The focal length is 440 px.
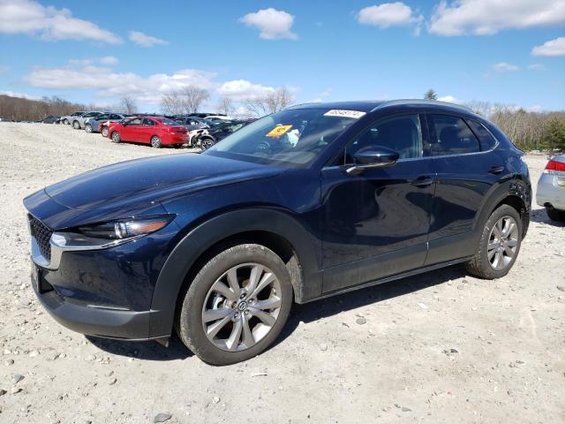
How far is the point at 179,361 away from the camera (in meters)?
2.98

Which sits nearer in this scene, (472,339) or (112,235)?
(112,235)

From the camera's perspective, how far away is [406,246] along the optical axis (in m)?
3.60

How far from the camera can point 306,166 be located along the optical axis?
3.13 metres

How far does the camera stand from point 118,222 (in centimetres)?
248

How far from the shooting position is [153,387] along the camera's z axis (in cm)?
270

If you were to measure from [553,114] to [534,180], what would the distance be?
50773 mm

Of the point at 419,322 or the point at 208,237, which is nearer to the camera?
the point at 208,237

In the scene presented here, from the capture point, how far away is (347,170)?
319 cm

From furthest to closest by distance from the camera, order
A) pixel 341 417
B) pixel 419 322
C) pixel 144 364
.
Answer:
pixel 419 322 > pixel 144 364 > pixel 341 417

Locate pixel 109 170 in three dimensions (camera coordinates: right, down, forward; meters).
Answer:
(-1.40, -0.34, 3.54)

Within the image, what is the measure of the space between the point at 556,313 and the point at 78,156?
14884 millimetres

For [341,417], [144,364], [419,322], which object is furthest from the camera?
[419,322]

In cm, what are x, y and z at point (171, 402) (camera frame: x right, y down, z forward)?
(-65, 112, 257)

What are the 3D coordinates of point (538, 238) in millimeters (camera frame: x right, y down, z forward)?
(3626, 369, 6230)

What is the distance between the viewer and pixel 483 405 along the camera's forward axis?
259cm

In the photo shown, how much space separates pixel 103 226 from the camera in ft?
8.17

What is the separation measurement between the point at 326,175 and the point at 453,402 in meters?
1.64

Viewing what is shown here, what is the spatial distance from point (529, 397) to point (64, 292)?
9.41 feet

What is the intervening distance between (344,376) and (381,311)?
108cm

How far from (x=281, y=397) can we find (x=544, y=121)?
68898mm

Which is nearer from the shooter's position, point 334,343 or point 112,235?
point 112,235

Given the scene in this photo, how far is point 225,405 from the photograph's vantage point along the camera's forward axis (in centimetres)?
256
